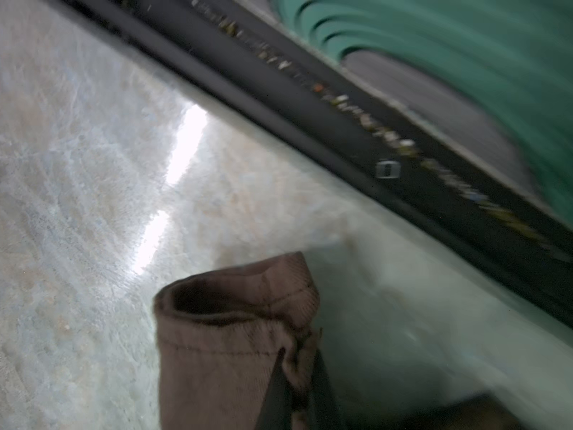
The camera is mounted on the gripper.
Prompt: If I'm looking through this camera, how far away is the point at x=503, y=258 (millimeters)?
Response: 165

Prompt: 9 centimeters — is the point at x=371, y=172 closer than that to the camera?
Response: no

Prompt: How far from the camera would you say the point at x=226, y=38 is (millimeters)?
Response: 166

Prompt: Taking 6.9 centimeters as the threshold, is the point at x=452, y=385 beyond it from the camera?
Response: yes

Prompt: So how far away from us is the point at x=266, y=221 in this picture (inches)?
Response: 5

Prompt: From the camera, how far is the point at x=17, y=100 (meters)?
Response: 0.15

